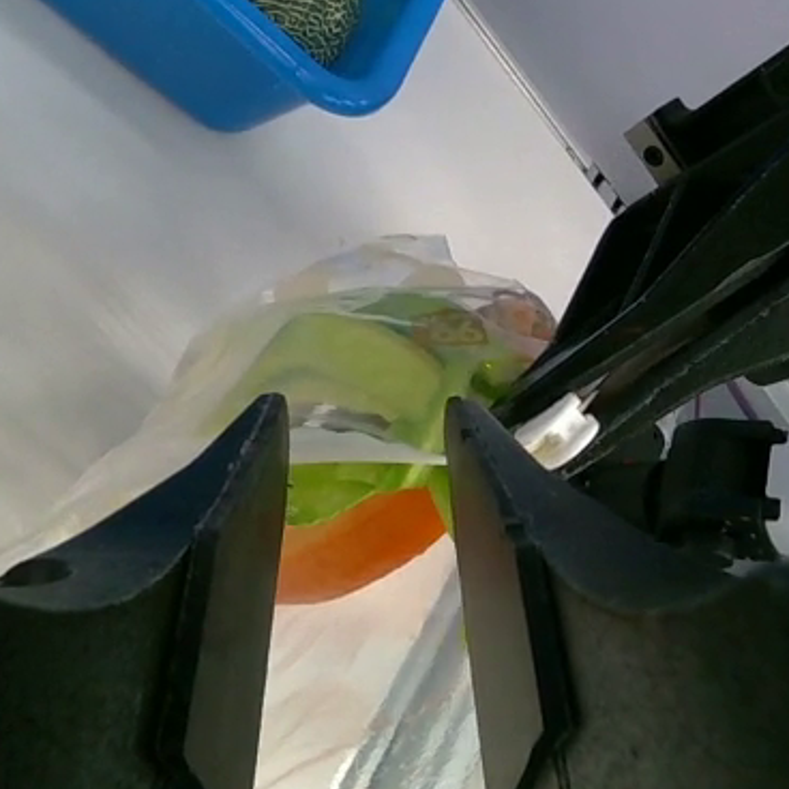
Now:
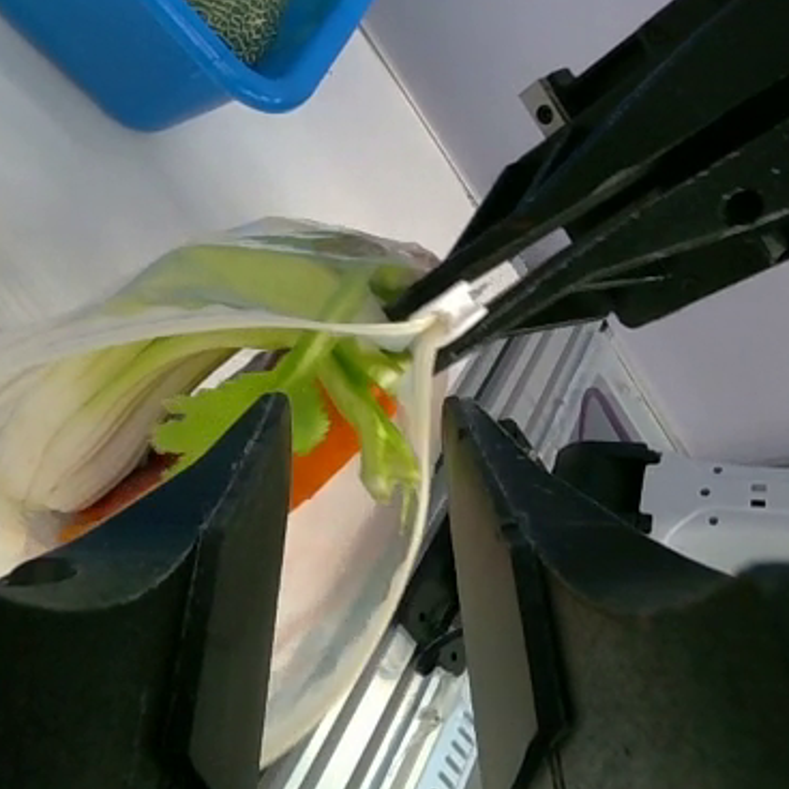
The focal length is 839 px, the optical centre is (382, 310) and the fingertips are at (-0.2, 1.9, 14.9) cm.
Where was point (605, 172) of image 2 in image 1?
[728, 267]
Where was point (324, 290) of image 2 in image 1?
[427, 386]
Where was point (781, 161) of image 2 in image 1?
out of view
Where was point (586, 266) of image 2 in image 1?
[709, 373]
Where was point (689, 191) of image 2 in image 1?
out of view
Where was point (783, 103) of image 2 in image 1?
out of view
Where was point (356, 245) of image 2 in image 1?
[457, 324]
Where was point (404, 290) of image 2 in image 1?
[507, 391]
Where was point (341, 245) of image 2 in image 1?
[442, 323]
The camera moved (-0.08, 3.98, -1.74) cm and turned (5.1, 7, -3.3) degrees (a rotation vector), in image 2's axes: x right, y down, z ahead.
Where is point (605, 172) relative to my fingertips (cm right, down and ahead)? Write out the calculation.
Match in image 1: (728, 267)
Lens distortion: small
Corrected for the turn = (728, 267) rotated by (-5.1, -7, 3.3) degrees = (613, 358)
Disparity in y = 358 - 172 = 186 px
Pixels from centre = 358 - 310 = 48 px
Depth = (focal length · move down - pixels from centre · move ahead) / disparity = (839 · 3.98 - 48 · (-1.74)) / 186 = (3339.22 - (-83.52)) / 186 = 3422.74 / 186 = 18.4 cm
Right of the camera = (x - centre x) · depth / focal length = (605 - 382) · 18.4 / 839 = 4.9 cm
Down from the camera = (y - centre y) · depth / focal length = (172 - 310) · 18.4 / 839 = -3.0 cm
Offset = (right, down, depth) - fingertips = (4.9, -3.0, 18.4) - (-0.2, 1.9, 14.9) = (5.1, -4.9, 3.5) cm
Is that point where the fingertips would close? no
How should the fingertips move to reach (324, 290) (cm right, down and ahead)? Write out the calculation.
Match in image 1: (427, 386)
Lens distortion: small
Corrected for the turn = (427, 386) rotated by (-5.1, -7, 3.3) degrees = (318, 462)
Disparity in y = 462 - 290 = 172 px
Pixels from centre = 462 - 310 = 152 px
Depth = (focal length · move down - pixels from centre · move ahead) / disparity = (839 · 3.98 - 152 · (-1.74)) / 172 = (3339.22 - (-264.48)) / 172 = 3603.7 / 172 = 21.0 cm
Right of the camera = (x - centre x) · depth / focal length = (324 - 382) · 21.0 / 839 = -1.5 cm
Down from the camera = (y - centre y) · depth / focal length = (290 - 310) · 21.0 / 839 = -0.5 cm
Offset = (right, down, depth) - fingertips = (-1.5, -0.5, 21.0) - (-0.2, 1.9, 14.9) = (-1.3, -2.4, 6.1) cm
Is that point where the fingertips would close? no
